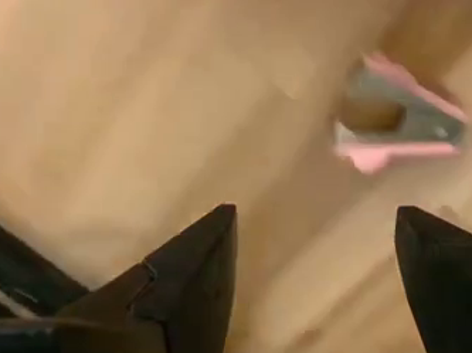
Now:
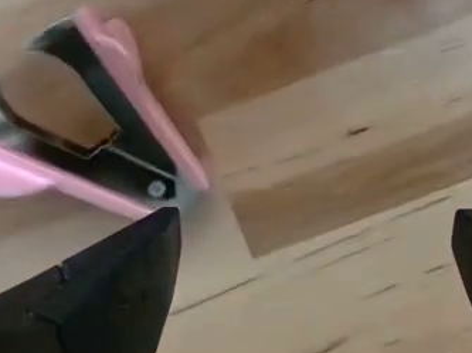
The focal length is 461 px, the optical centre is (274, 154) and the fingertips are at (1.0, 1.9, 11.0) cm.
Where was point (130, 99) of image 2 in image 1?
[409, 93]
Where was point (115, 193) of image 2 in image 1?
[419, 144]
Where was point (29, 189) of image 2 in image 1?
[380, 161]
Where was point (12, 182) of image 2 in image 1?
[371, 161]
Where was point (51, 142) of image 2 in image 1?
[376, 133]
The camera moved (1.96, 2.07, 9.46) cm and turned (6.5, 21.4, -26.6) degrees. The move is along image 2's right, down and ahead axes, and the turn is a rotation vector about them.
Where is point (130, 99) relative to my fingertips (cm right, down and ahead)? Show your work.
In image 1: (409, 93)
Lens distortion: small
Corrected for the turn = (409, 93) rotated by (-6.5, -21.4, 26.6) degrees = (239, 171)
Shift in x = 239 - 130 = 109 px
Pixels from centre = 239 - 274 = -35 px
Depth = (focal length * move right - pixels from centre * move ahead) / shift = (461 * 1.96 - (-35) * 9.46) / 109 = (903.56 - (-331.1)) / 109 = 1234.66 / 109 = 11.3 cm
Right of the camera = (x - centre x) * depth / focal length = (130 - 274) * 11.3 / 461 = -3.5 cm
Down from the camera = (y - centre y) * depth / focal length = (99 - 154) * 11.3 / 461 = -1.3 cm
From the fingertips = (right, down, depth) - fingertips = (-3.5, -1.3, 11.3) - (1.0, 1.9, 11.0) = (-4.5, -3.2, 0.3) cm
Would the fingertips close on that exact spot? no
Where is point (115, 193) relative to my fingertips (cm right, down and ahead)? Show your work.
In image 1: (419, 144)
Lens distortion: small
Corrected for the turn = (419, 144) rotated by (-6.5, -21.4, 26.6) degrees = (226, 220)
Shift in x = 226 - 115 = 111 px
Pixels from centre = 226 - 274 = -48 px
Depth = (focal length * move right - pixels from centre * move ahead) / shift = (461 * 1.96 - (-48) * 9.46) / 111 = (903.56 - (-454.08)) / 111 = 1357.64 / 111 = 12.2 cm
Right of the camera = (x - centre x) * depth / focal length = (115 - 274) * 12.2 / 461 = -4.2 cm
Down from the camera = (y - centre y) * depth / focal length = (193 - 154) * 12.2 / 461 = 1.0 cm
From the fingertips = (right, down, depth) - fingertips = (-4.2, 1.0, 12.2) - (1.0, 1.9, 11.0) = (-5.2, -0.9, 1.2) cm
Would the fingertips close on that exact spot? no
